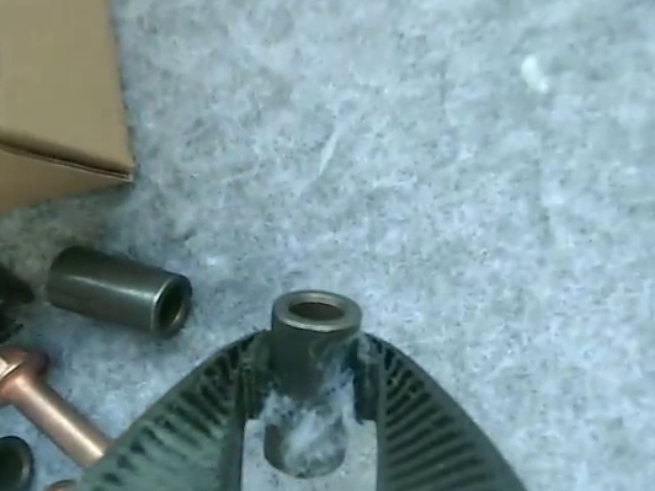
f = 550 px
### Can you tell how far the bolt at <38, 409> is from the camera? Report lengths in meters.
Roughly 0.157 m from the viewpoint.

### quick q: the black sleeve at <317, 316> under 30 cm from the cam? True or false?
True.

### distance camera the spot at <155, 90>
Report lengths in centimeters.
It's 16.0 cm away.

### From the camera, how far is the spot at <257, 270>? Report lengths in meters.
About 0.152 m.

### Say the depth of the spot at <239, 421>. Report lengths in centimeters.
The depth is 10.2 cm.

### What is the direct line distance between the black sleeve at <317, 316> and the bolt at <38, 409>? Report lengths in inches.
Straight line: 3.6 in.

